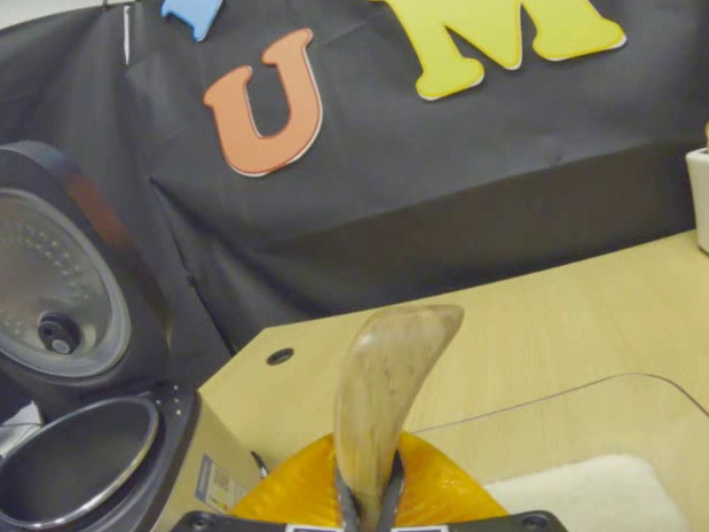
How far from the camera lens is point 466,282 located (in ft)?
2.274

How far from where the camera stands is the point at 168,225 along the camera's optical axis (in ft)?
3.234

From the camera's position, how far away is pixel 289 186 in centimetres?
76.5

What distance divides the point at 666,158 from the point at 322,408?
0.670 m

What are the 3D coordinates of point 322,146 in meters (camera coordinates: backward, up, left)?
(-0.694, 0.262, 0.062)

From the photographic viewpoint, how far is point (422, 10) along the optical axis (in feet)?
1.610

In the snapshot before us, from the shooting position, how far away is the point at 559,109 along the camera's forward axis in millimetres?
475

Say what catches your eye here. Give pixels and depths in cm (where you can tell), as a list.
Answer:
- wooden spoon (384, 382)
- clear tray (608, 419)
- rice cooker (93, 485)
- table (552, 326): 42.5 cm

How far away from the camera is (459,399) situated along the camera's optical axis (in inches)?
14.70

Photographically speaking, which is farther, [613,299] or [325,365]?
[325,365]

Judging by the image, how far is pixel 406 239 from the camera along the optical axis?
2.296 ft

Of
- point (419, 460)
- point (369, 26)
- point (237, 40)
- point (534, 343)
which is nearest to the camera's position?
point (419, 460)

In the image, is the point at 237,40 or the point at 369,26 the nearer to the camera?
the point at 369,26

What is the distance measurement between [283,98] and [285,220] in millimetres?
296

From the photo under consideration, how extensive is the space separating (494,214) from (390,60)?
0.354 meters

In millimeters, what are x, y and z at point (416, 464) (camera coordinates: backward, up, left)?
(-101, -69, -19)

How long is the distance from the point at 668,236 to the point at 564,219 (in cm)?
20.3

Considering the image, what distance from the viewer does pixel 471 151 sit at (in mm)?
574
